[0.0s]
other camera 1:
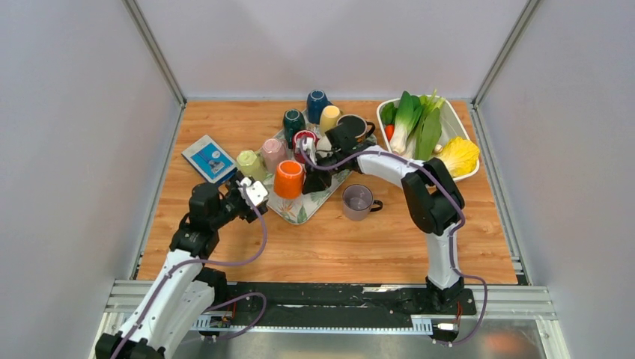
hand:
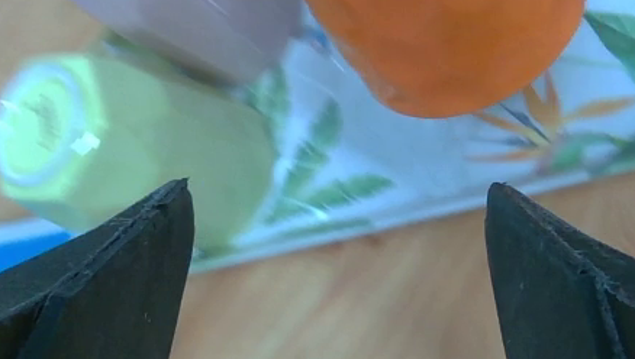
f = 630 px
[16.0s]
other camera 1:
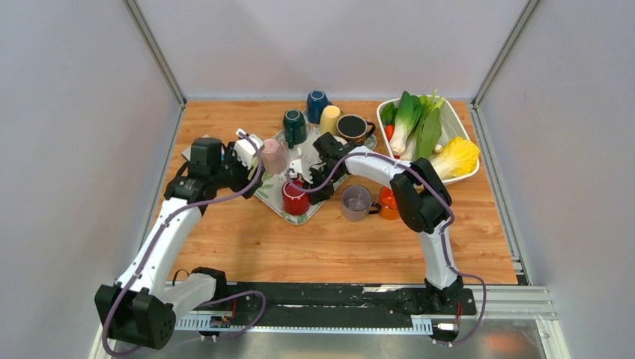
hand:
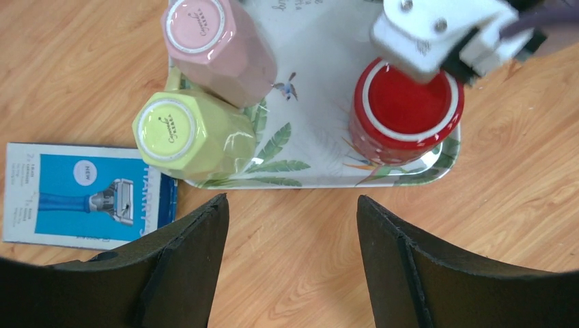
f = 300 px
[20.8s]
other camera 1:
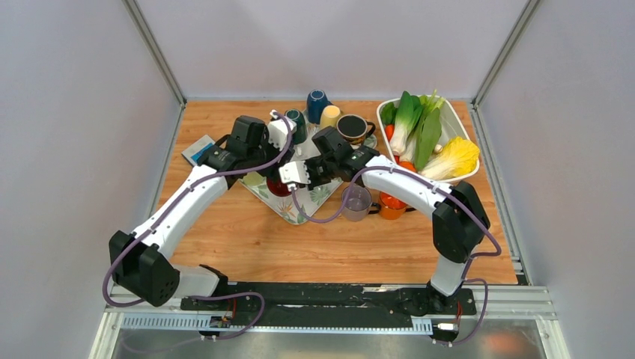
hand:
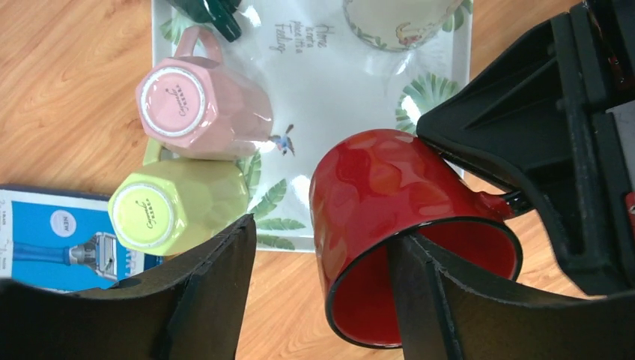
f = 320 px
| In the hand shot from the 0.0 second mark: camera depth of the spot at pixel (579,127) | 263 millimetres. |
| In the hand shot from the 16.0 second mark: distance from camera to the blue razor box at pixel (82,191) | 326 millimetres. |
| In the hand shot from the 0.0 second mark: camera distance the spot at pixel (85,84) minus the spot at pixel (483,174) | -38 millimetres. |
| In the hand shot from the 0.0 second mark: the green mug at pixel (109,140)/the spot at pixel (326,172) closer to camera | The green mug at pixel (109,140). |
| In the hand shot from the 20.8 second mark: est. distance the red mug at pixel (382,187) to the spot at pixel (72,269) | 358 millimetres. |
